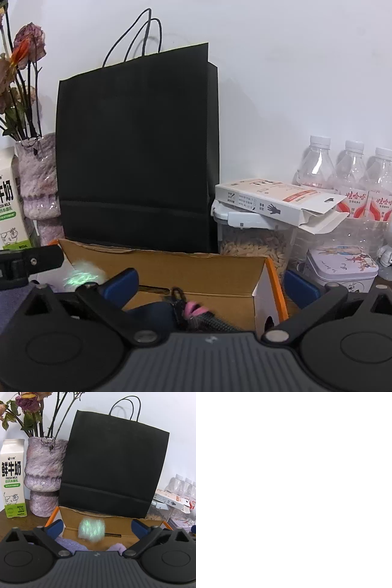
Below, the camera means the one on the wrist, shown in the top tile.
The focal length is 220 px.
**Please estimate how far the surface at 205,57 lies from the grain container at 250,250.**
around 24.3 cm

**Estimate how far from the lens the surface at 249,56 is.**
around 30.4 cm

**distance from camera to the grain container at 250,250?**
around 28.4 cm

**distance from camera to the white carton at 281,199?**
around 23.6 cm

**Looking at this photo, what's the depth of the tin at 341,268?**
around 23.7 cm

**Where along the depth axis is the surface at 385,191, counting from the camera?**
around 27.1 cm

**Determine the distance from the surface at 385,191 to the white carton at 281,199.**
around 22.0 cm

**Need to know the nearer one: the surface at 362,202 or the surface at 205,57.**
the surface at 205,57

